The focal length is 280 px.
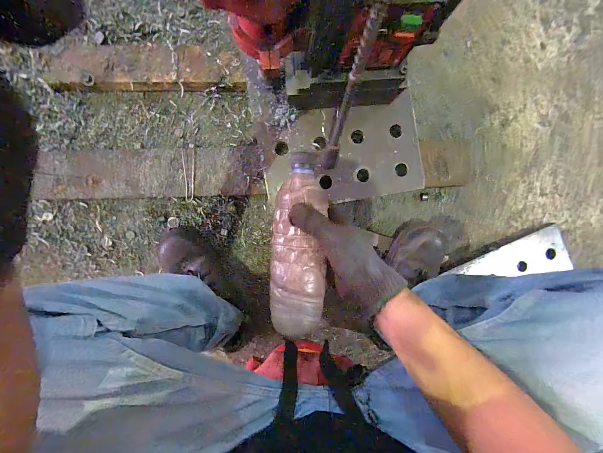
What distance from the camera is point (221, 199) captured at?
1.987 ft

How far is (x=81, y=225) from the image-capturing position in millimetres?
586

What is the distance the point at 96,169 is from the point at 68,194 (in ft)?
0.244

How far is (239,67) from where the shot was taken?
558mm

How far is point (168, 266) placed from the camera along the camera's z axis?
568 millimetres

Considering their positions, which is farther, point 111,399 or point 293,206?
point 293,206

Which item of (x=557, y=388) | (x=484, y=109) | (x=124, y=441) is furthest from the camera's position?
(x=484, y=109)

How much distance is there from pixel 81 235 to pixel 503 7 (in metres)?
1.059

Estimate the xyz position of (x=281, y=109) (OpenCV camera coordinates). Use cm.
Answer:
(-3.6, -21.4, 51.5)

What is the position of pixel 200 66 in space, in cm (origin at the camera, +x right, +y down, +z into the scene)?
(-20.0, -31.5, 55.5)

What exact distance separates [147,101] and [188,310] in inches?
16.88

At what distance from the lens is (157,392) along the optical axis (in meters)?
0.268

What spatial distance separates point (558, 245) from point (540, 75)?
41.0 centimetres

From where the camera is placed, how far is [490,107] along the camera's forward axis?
66.2cm

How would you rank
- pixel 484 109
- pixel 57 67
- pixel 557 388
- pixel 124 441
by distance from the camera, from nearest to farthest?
pixel 124 441, pixel 557 388, pixel 57 67, pixel 484 109

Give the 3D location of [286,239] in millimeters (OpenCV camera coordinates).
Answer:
(-18, 15, 334)

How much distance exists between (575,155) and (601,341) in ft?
2.084

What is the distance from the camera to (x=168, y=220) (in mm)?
598

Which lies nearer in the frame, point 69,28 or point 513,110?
point 69,28

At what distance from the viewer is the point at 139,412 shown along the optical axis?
25.2cm

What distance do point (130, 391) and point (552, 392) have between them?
39.2 centimetres

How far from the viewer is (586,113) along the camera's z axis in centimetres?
68.0
